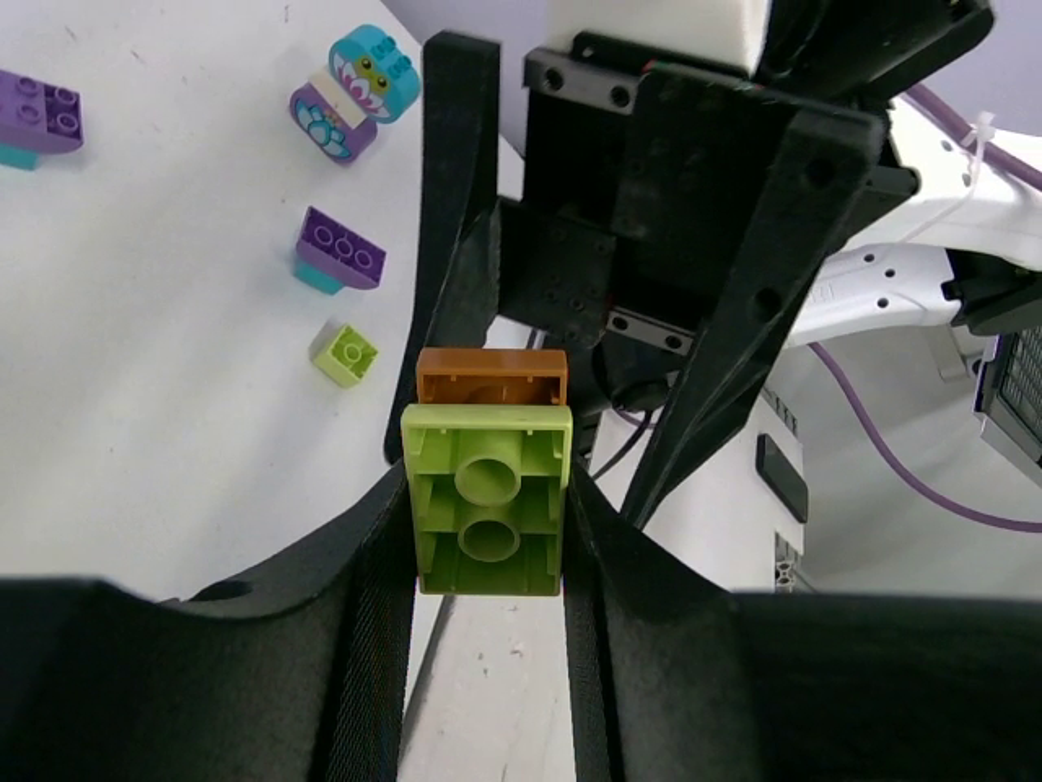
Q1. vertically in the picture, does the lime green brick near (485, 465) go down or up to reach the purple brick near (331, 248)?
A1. Up

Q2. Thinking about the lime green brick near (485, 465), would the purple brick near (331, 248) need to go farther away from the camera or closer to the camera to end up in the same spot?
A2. Closer

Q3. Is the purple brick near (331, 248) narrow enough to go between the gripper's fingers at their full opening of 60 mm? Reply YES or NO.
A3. YES

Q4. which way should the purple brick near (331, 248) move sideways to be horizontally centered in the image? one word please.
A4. Right

